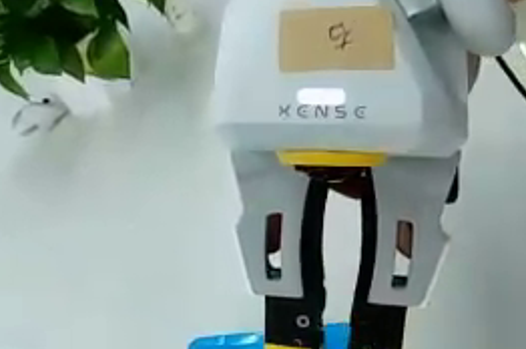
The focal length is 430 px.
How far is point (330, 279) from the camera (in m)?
0.34
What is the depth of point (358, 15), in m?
0.09
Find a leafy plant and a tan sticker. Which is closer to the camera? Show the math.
Leafy plant: at (41, 11), depth ~ 39.6 cm
Tan sticker: at (344, 37), depth ~ 8.8 cm
Comparison: 8.8 < 39.6
Closer to the camera: tan sticker
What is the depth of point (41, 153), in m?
0.56
